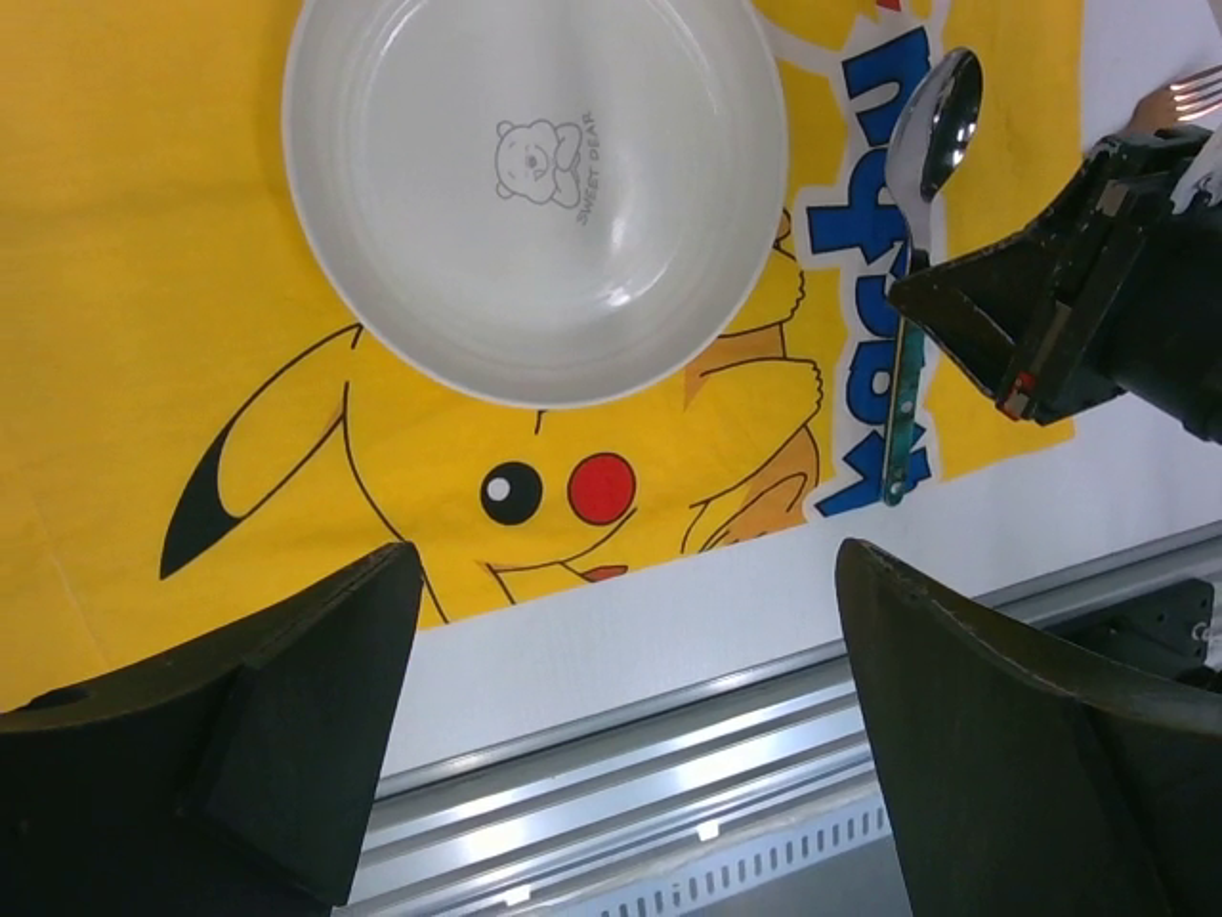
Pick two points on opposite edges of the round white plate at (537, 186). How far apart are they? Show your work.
Actual size ≈ 19.5 cm
Edges: (296, 204), (781, 204)
Size in pixels = 781 − 296 = 485 px
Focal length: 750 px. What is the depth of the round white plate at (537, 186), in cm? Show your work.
Distance from the camera = focal length × actual size ÷ size in pixels = 750 × 19.5 ÷ 485 = 30.2 cm
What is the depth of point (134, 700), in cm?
7.1
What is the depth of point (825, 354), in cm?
37.8
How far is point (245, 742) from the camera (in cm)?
8.2
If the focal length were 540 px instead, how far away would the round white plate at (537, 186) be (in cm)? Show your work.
Distance from the camera = focal length × actual size ÷ size in pixels = 540 × 19.5 ÷ 485 = 21.7 cm
